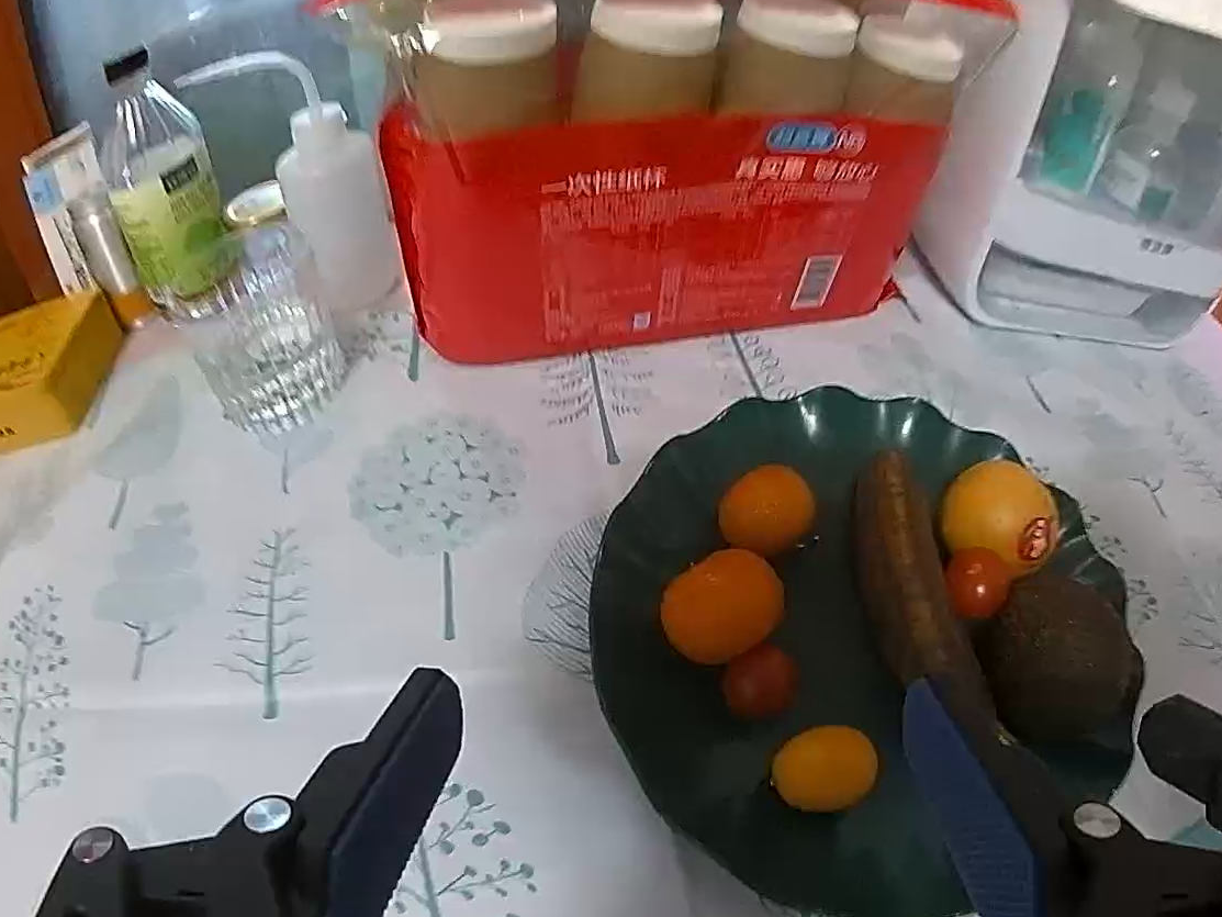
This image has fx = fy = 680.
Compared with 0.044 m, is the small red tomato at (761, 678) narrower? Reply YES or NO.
YES
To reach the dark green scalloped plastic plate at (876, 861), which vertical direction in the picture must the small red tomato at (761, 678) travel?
down
